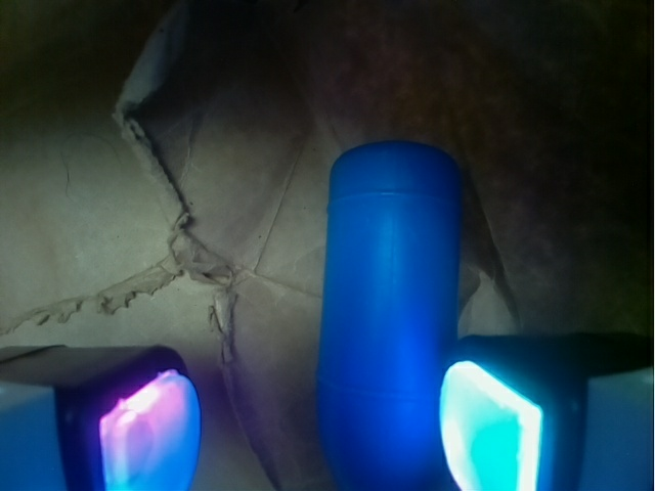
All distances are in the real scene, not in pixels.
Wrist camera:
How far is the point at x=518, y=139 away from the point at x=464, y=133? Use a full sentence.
The vector from the point at x=518, y=139 to the point at x=464, y=133 has a length of 1.5 cm.

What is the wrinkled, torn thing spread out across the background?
It looks like a creased, brownish-grey sheet of paper or similar thin material.

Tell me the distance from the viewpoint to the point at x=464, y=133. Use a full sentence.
From where the picture was taken, the point at x=464, y=133 is about 9.7 cm away.

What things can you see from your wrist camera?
I can see a blue cylindrical object, a creased and torn paper-like surface, and my two glowing gripper fingers.

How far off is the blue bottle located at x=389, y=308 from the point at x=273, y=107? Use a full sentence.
The segment joining the point at x=273, y=107 and the blue bottle located at x=389, y=308 has a length of 6.9 cm.

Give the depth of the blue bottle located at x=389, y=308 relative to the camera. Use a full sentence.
The blue bottle located at x=389, y=308 sits 7.4 cm from the camera.

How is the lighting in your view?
Dim, with dark corners and bright coloured glows

